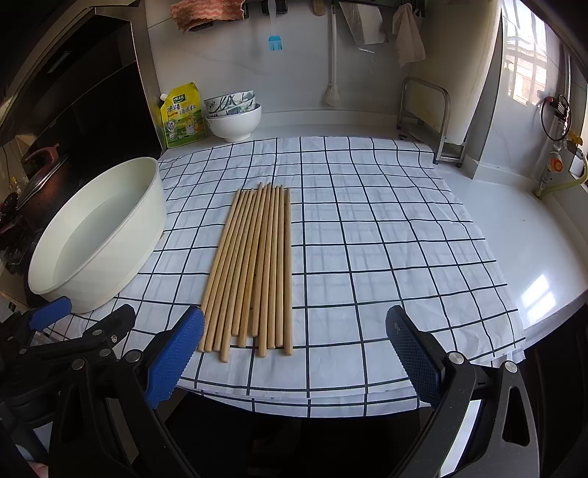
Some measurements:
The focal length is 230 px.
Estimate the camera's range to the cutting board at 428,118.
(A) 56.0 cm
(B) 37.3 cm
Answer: (B)
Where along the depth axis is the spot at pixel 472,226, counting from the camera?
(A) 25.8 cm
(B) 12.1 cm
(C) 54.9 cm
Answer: (A)
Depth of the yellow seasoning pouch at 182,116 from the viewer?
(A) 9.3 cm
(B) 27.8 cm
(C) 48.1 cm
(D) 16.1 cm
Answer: (C)
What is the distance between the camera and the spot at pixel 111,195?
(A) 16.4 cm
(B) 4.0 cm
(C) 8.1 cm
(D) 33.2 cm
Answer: (D)
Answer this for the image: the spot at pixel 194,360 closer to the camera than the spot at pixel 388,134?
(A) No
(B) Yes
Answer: (B)
